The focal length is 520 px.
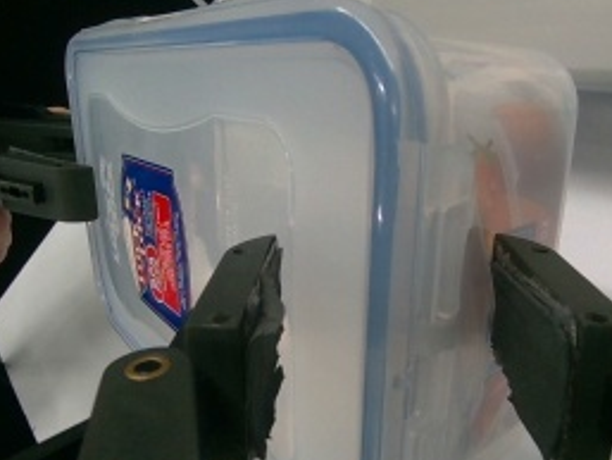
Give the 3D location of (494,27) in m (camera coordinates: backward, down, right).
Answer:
(-0.254, -0.101, 0.094)

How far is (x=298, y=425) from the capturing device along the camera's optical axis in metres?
0.113

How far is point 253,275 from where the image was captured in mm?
84

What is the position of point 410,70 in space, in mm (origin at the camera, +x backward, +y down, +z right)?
(-77, -24, 16)

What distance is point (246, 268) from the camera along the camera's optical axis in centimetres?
8.7

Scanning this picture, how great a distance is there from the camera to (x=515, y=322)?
85 mm

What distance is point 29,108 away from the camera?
10.90 inches

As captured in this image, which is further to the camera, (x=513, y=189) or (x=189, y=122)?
(x=189, y=122)

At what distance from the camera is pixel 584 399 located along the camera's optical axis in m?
0.068

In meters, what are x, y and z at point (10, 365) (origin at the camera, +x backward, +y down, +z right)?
(-0.430, 0.110, -0.237)

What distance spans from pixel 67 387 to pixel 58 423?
0.024 m

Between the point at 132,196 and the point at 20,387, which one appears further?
the point at 20,387

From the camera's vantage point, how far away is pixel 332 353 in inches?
3.72

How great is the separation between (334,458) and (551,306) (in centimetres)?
5.1

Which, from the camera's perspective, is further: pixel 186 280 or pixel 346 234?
pixel 186 280

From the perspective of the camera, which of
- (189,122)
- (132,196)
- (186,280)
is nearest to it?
(189,122)

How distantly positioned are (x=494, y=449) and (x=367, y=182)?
9.5 cm

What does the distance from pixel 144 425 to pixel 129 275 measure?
170mm

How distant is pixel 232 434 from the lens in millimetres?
71

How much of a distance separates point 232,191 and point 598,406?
0.093m

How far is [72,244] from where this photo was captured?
0.469m

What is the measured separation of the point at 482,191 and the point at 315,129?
0.103 ft

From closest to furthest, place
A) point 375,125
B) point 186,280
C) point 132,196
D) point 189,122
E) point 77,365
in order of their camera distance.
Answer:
point 375,125 < point 189,122 < point 186,280 < point 132,196 < point 77,365
